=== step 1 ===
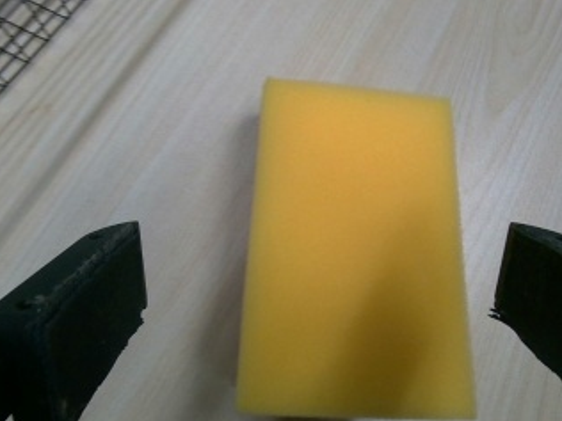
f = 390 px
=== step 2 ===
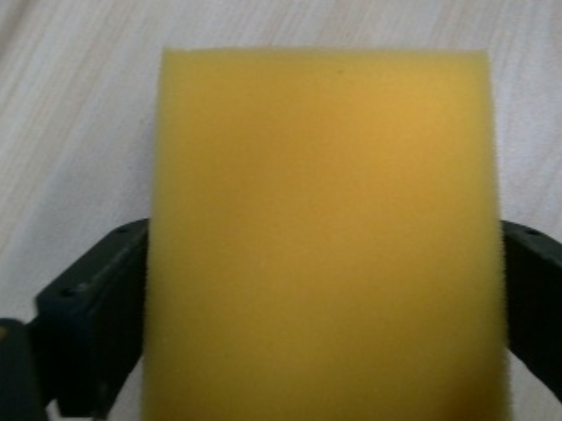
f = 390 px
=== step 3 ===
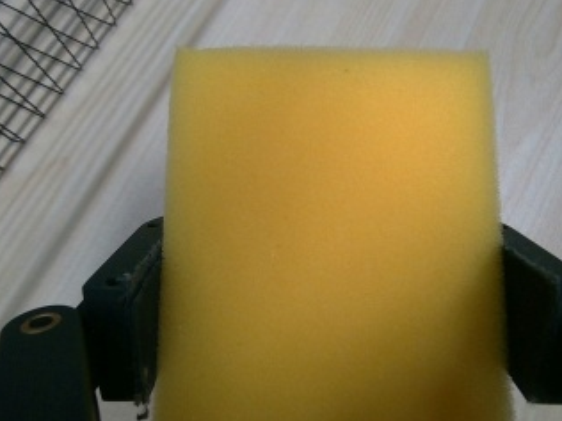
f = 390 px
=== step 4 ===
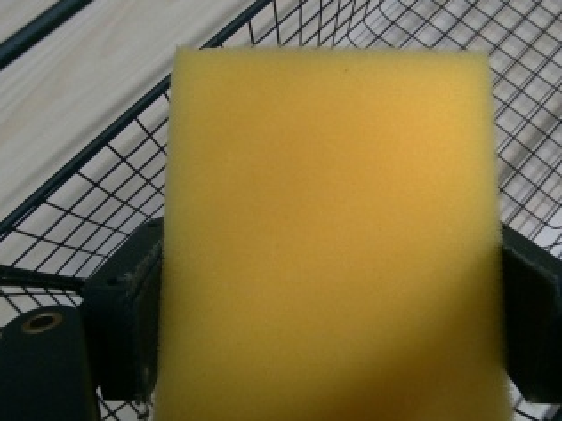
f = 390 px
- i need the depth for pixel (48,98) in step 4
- approximately 21.0 cm
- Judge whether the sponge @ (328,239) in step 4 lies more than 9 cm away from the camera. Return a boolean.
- false
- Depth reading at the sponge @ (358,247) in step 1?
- approximately 12.2 cm
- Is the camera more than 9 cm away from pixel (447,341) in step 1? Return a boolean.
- true
